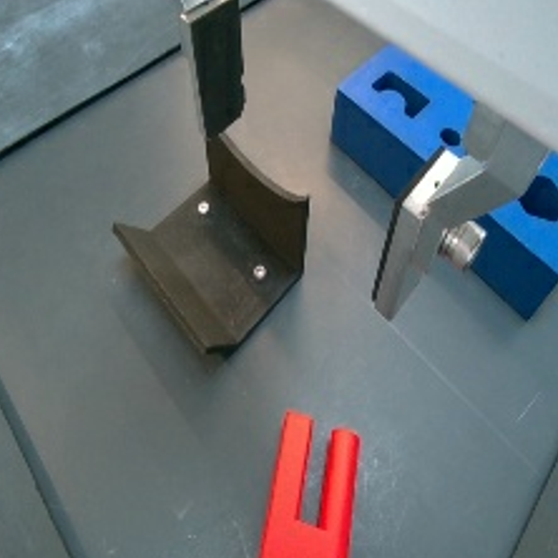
Query: Tell me how far into the scene point <536, 436> sits, measured from the camera. Use m. A rough figure will do.
Result: Approximately 0.29 m.
Query: In this image, is point <486, 343> over 0.5 m away from the camera? Reply YES or NO.
Result: NO.
Query: Quick one: point <277, 398> or point <355, 177>, which is farther out from the camera?
Result: Point <355, 177>.
Query: Which of point <232, 373> or point <116, 199> is the shorter distance from the camera?
Result: Point <232, 373>.
Query: How far is it from point <277, 398> over to point <116, 199>? Use m. A rough figure will do.
Result: Approximately 0.22 m.
Query: How far from the camera would you say point <503, 448> is? Use m. A rough figure will do.
Result: Approximately 0.28 m.
Query: Estimate, in the real 3D scene, the distance from point <232, 373> to point <536, 436>. Use m. A rough figure will do.
Result: Approximately 0.23 m.
